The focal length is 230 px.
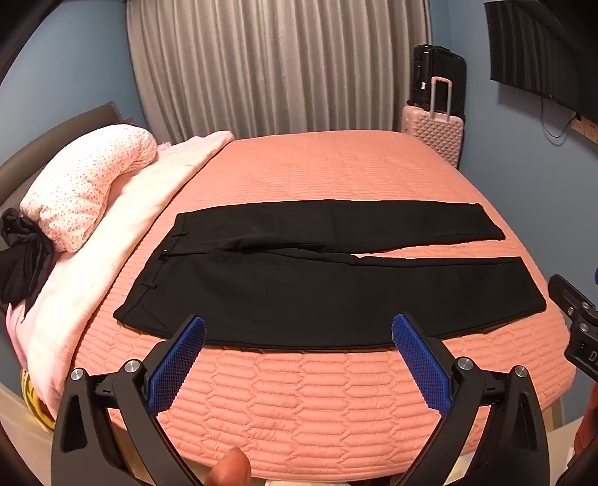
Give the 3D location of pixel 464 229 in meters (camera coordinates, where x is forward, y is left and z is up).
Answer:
(0.504, -0.439, 0.061)

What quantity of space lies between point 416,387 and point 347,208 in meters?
0.455

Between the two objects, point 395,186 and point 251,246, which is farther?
point 395,186

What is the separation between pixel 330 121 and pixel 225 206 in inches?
56.35

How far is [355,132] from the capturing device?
1224 mm

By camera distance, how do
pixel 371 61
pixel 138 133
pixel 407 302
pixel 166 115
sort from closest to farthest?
1. pixel 407 302
2. pixel 138 133
3. pixel 371 61
4. pixel 166 115

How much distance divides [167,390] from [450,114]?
192.7 cm

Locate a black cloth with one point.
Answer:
(22, 254)

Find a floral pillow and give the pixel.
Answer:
(86, 187)

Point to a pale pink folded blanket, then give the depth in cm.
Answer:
(112, 254), 49.3 cm

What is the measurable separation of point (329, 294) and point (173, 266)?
0.358 meters

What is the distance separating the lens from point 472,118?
3.608 ft

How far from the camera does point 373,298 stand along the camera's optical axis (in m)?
0.387

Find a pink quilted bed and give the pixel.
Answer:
[318,404]

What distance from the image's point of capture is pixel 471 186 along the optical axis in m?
0.699

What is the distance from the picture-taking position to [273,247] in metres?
0.493

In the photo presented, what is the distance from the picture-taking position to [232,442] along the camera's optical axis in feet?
0.751

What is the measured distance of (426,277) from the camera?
40.5 centimetres

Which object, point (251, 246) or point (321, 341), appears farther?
point (251, 246)

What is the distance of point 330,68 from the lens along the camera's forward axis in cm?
135.0

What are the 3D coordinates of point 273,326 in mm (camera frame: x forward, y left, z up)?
(362, 45, -122)
